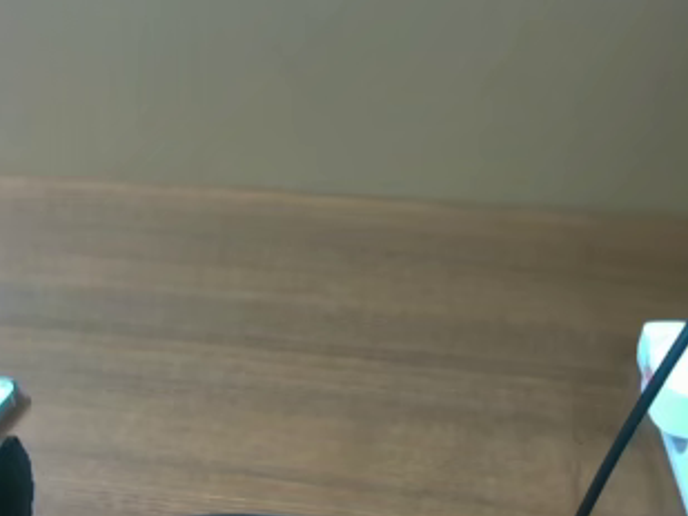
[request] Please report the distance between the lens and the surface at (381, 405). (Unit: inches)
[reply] 15.5 inches
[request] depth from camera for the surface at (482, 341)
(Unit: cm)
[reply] 44.6 centimeters
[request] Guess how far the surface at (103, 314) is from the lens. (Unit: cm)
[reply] 47.4 centimeters
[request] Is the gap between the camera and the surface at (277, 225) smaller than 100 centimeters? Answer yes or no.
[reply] Yes
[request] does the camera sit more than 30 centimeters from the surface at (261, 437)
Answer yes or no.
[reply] Yes
